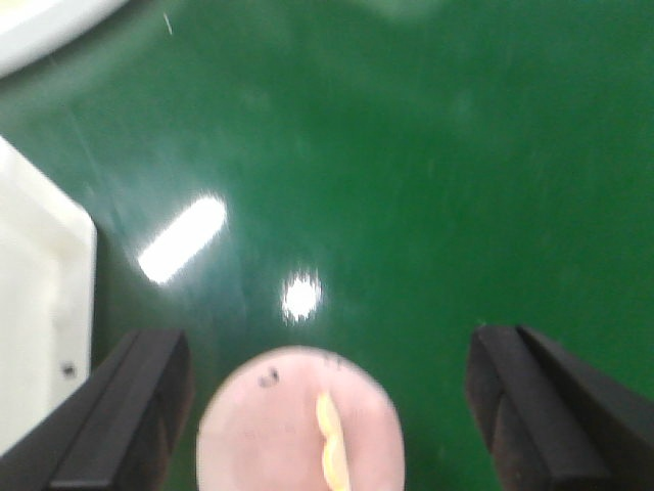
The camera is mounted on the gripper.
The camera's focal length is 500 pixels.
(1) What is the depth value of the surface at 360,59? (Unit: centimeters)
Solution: Somewhere near 36 cm.
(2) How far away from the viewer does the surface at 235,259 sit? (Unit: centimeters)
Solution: 29 cm from the camera.
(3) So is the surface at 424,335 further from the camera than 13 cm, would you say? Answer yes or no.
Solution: yes
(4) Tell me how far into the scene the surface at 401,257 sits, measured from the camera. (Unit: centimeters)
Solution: It's 28 cm away.
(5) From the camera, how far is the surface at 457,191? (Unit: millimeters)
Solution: I'd say 298 mm.
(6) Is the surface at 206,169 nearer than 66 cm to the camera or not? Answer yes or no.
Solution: yes
